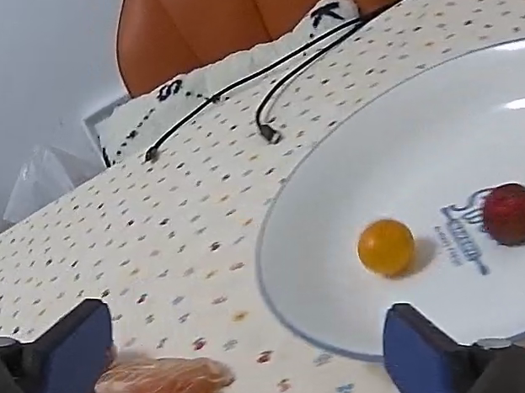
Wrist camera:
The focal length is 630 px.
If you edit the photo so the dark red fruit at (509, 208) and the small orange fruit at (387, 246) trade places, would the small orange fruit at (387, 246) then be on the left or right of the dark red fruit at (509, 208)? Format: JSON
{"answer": "right"}
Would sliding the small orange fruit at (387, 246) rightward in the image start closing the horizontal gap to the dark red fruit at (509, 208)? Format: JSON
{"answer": "yes"}
